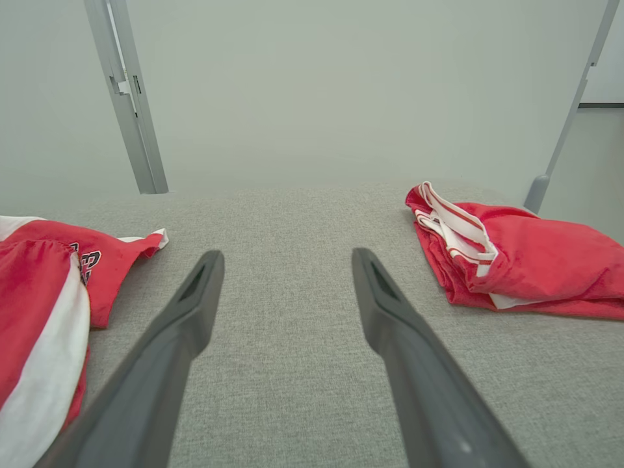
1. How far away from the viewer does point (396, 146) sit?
~77.7 centimeters
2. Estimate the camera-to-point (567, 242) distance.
~30.8 centimeters
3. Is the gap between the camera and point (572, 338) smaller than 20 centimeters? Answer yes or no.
no
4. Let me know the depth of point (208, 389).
~19.5 centimeters
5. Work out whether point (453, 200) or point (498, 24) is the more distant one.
point (498, 24)
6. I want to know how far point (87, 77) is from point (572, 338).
~83.9 centimeters
